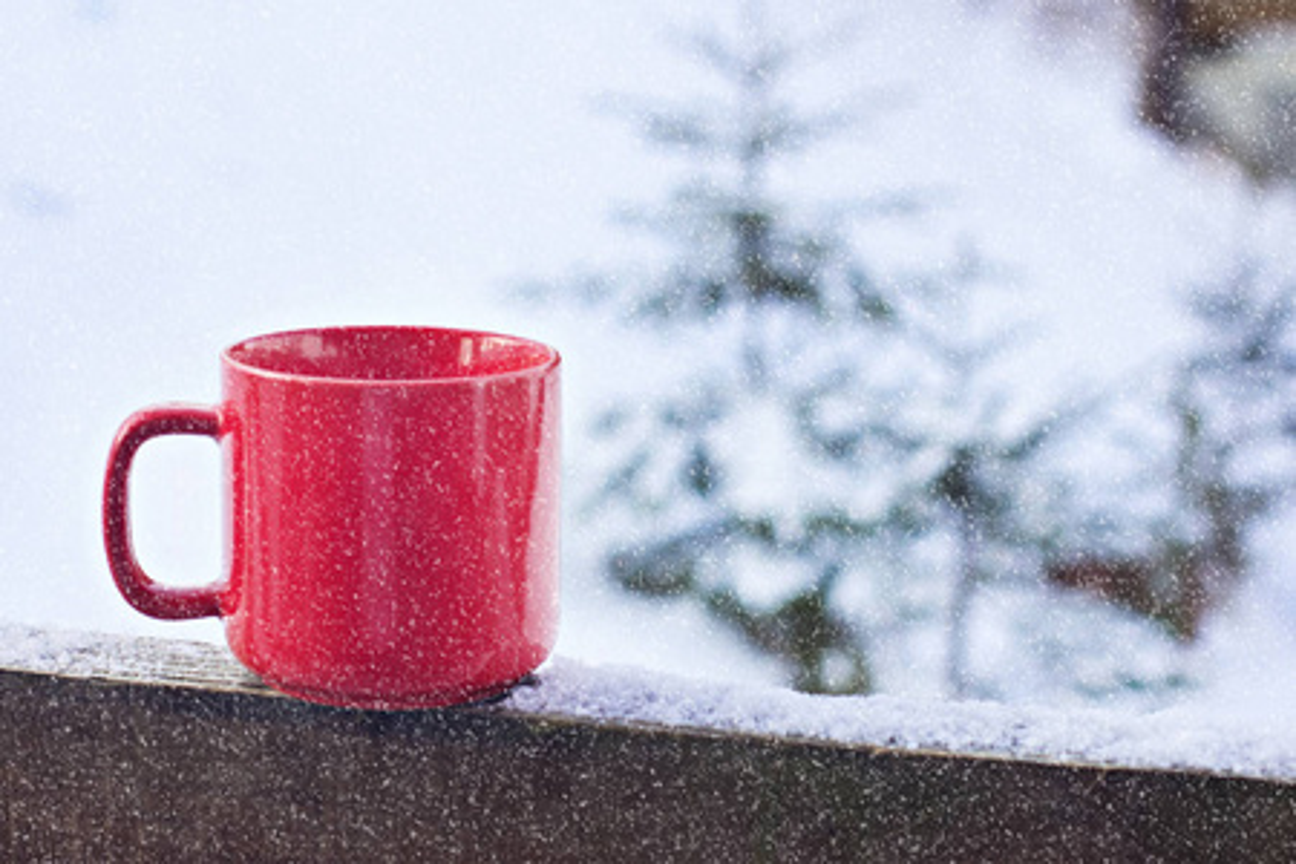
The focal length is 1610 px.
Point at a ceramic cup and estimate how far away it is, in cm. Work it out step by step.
Location: (370, 514)
Endpoints: (105, 502), (554, 519)
Apparent span = √((554 − 105)² + (519 − 502)²) = 449 px
Physical span ≈ 11.3 cm
Depth = focal length × physical span ÷ apparent span = 1610 × 11.3 ÷ 449 = 40.5 cm
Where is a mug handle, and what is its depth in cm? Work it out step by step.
Location: (119, 514)
Endpoints: (148, 410), (154, 617)
Apparent span = √((154 − 148)² + (617 − 410)²) = 207 px
Physical span ≈ 5.5 cm
Depth = focal length × physical span ÷ apparent span = 1610 × 5.5 ÷ 207 = 42.8 cm
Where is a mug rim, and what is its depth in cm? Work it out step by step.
Location: (390, 381)
Endpoints: (223, 358), (560, 358)
Apparent span = 560 − 223 = 337 px
Physical span ≈ 9.0 cm
Depth = focal length × physical span ÷ apparent span = 1610 × 9.0 ÷ 337 = 43.0 cm
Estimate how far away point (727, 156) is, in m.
0.588
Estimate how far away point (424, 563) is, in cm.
40.4
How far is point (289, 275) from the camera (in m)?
0.544
